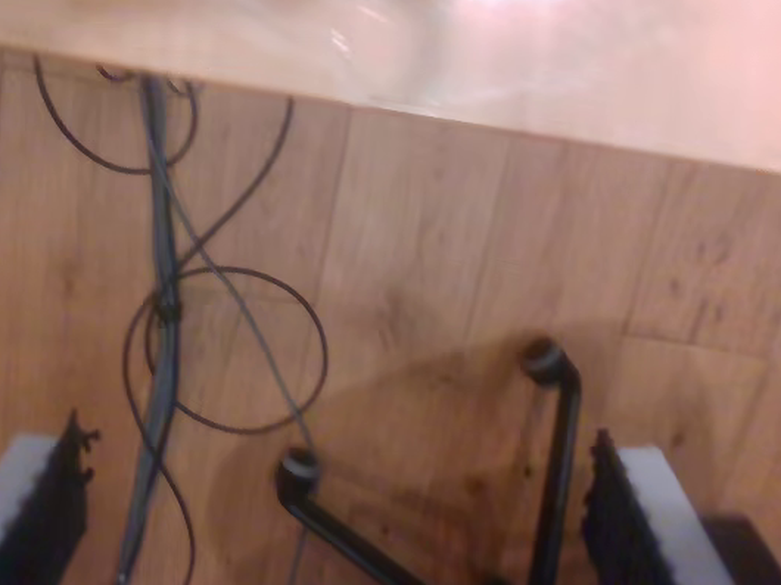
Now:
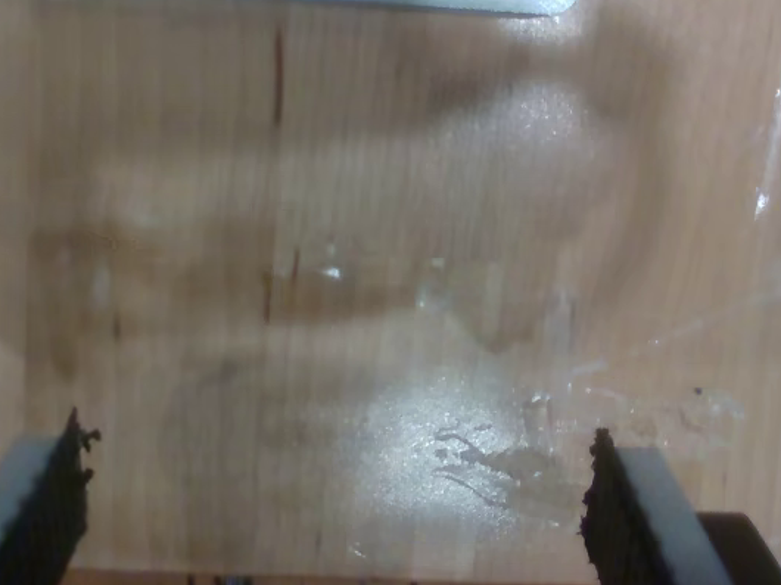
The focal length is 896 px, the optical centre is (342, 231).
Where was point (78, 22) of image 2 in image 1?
out of view
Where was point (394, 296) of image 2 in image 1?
out of view
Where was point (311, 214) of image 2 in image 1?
out of view
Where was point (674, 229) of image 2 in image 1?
out of view
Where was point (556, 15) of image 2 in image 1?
out of view
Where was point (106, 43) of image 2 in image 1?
out of view
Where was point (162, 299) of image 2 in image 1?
out of view
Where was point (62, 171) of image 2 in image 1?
out of view
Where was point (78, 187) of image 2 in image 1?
out of view
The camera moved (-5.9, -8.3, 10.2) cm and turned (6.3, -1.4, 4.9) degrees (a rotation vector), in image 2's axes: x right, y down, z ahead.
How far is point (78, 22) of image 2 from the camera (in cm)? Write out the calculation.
In image 1: out of view, so can't triangulate
Estimated depth ≈ 15.7 cm
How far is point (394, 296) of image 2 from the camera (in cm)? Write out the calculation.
In image 1: out of view, so can't triangulate
Estimated depth ≈ 17.0 cm
